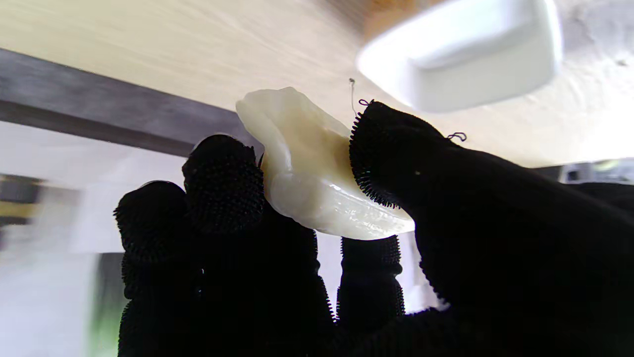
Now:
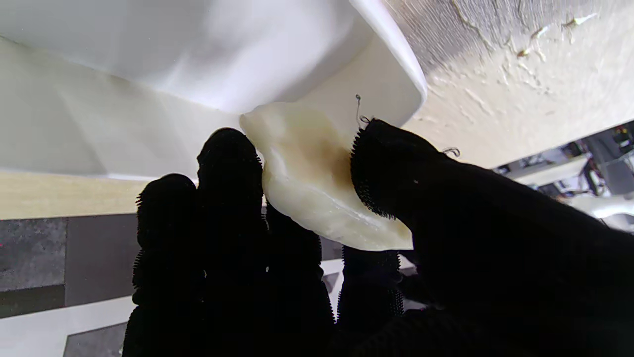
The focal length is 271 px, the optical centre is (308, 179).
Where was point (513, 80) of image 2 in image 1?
[605, 81]
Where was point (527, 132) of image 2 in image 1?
[604, 132]
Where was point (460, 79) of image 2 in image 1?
[565, 73]
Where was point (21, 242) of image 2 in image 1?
[229, 123]
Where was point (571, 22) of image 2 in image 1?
out of view
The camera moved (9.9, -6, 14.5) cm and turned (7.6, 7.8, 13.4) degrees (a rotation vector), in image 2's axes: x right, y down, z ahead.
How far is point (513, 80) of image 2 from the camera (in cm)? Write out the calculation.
In image 1: (605, 81)
Lens distortion: too large to triangulate
Depth by eye ≈ 24.7 cm
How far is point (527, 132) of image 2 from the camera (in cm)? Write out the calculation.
In image 1: (604, 132)
Lens distortion: too large to triangulate
Depth by eye ≈ 44.9 cm
